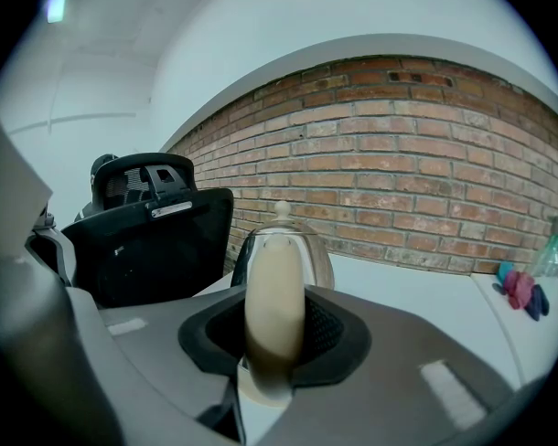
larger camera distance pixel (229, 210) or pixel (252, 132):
pixel (252, 132)
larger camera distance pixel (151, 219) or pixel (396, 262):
pixel (396, 262)
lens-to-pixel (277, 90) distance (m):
0.438
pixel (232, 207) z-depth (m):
0.498
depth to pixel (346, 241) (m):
0.471
